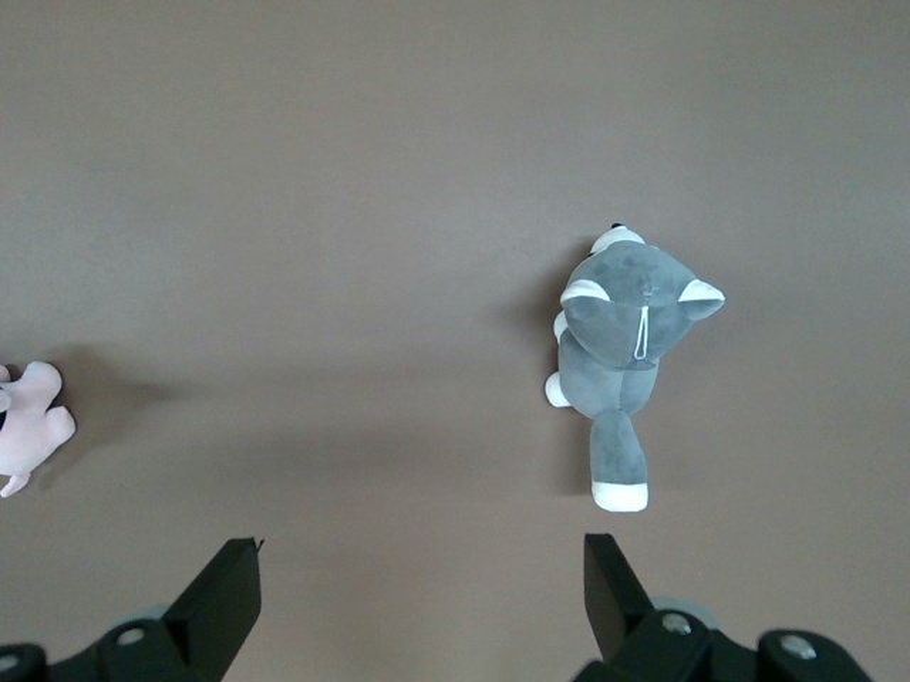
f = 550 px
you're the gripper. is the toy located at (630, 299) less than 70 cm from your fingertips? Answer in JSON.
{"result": true}

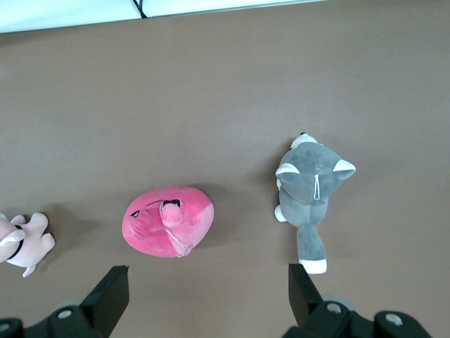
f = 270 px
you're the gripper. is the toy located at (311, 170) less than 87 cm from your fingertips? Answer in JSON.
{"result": true}

